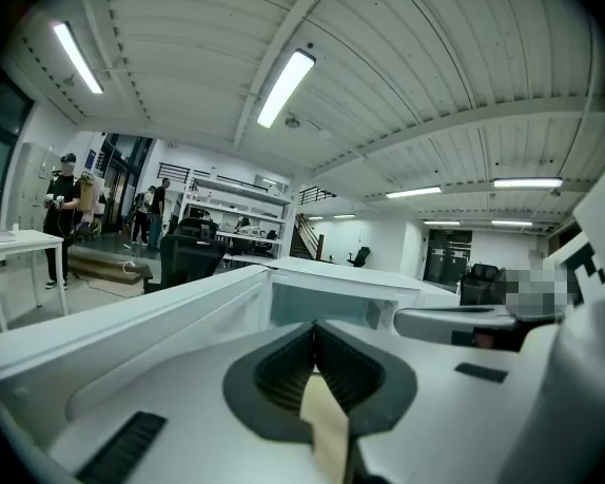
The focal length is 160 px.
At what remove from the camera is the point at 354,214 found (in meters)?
5.443

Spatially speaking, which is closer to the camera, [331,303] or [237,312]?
[237,312]

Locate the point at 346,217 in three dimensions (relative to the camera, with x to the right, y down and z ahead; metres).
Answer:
(1.596, -0.895, 5.666)

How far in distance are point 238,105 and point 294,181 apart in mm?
2052

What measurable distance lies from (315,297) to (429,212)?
5842 millimetres

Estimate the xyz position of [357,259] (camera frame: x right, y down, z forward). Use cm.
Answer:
(196.8, 64.3, 545.7)

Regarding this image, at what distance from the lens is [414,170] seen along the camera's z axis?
8.946ft

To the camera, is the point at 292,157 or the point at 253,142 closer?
the point at 253,142

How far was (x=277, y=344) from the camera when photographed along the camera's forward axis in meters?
0.074

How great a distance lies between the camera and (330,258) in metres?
5.940

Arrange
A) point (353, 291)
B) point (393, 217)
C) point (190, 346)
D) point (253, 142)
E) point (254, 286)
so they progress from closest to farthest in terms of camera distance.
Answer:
point (190, 346), point (254, 286), point (353, 291), point (253, 142), point (393, 217)

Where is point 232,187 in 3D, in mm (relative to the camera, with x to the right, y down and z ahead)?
(-1249, -969, 2650)

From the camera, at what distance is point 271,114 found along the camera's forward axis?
1675 millimetres

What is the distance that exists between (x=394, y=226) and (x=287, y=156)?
393.0 cm

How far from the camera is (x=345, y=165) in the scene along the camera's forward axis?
9.927 feet

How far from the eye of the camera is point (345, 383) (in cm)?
6.9

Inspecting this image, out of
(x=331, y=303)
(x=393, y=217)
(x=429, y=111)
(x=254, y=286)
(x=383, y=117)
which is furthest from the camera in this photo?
(x=393, y=217)

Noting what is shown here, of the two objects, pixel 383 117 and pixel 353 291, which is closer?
pixel 353 291

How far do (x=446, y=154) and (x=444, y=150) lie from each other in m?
0.143

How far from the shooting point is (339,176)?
386.3cm

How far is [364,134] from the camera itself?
2190 mm

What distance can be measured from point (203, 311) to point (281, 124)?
9.760ft

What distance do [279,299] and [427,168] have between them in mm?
3635
